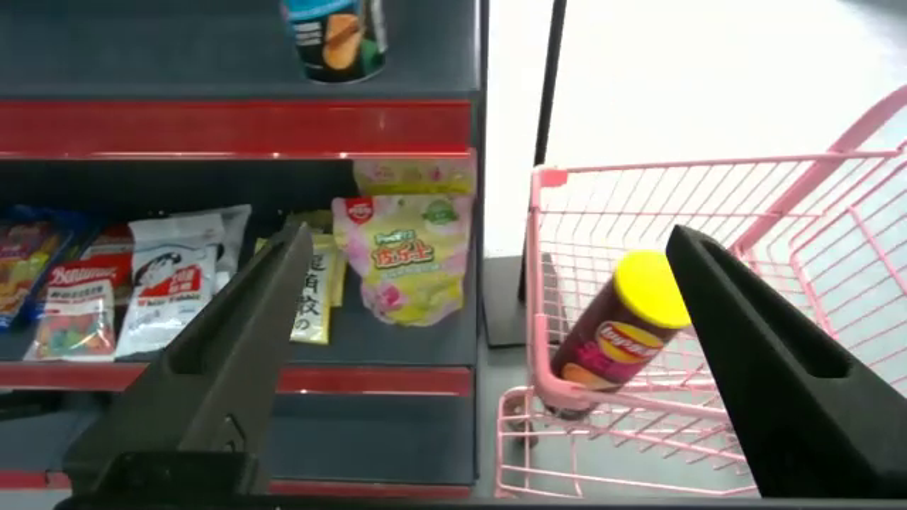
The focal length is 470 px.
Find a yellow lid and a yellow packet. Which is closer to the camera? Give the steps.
Yellow lid: pixel (644, 276), depth ≈ 34.9 cm
Yellow packet: pixel (401, 234), depth ≈ 59.1 cm
Comparison: 34.9 < 59.1
Closer to the camera: yellow lid
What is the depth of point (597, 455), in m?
1.06
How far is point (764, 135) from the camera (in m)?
1.91
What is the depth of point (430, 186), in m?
0.66
